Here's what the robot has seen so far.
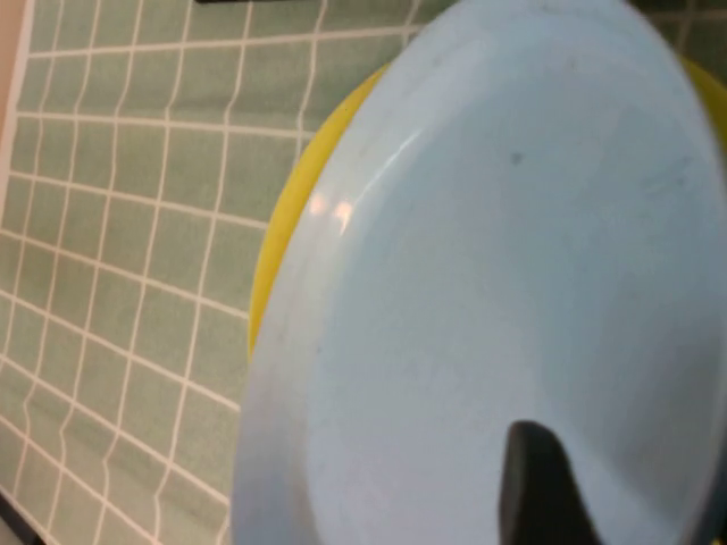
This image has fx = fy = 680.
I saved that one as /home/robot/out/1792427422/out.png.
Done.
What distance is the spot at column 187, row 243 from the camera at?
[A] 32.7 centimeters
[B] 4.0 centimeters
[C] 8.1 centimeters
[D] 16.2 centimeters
[A]
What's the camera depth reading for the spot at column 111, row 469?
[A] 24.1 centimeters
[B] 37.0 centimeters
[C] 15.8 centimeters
[B]
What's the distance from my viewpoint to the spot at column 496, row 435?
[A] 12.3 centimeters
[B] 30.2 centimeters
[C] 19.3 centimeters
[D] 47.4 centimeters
[C]
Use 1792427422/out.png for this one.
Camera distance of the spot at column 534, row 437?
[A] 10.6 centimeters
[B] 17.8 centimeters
[A]
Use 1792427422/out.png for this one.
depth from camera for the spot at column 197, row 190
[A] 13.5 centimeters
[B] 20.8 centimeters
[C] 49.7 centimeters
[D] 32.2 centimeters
[D]
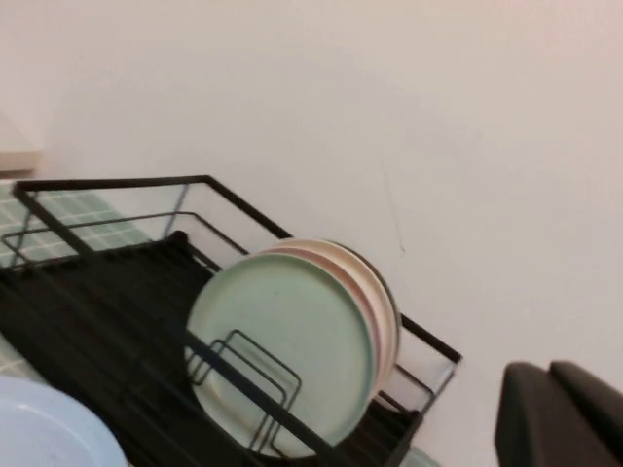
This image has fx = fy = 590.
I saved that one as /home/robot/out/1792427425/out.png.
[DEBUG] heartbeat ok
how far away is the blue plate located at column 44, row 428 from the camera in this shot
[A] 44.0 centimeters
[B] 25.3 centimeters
[A]
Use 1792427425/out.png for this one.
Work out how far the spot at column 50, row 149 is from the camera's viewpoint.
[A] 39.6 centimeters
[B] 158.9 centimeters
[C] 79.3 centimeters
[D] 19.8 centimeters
[C]
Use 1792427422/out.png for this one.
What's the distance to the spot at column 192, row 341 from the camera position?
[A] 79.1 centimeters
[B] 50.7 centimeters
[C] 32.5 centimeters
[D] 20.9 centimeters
[C]
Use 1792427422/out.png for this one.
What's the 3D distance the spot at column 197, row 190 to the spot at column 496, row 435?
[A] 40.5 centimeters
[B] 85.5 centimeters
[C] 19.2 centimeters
[C]
